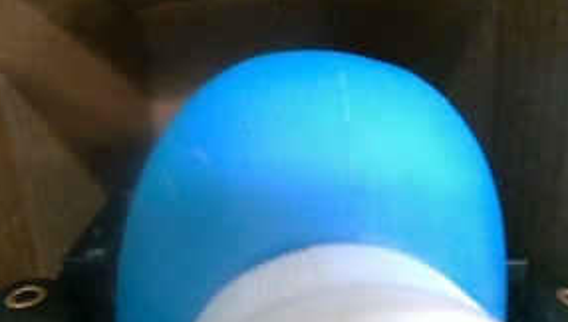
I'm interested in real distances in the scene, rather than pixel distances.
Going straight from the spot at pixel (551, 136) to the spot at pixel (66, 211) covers nine centimetres.
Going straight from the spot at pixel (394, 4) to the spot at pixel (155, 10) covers eleven centimetres.
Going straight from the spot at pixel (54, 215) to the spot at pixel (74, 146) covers three centimetres.
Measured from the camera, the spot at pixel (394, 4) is thirteen centimetres away.
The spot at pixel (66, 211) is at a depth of nine centimetres.
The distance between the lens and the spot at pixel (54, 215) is nine centimetres.
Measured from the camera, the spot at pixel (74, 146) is eleven centimetres away.
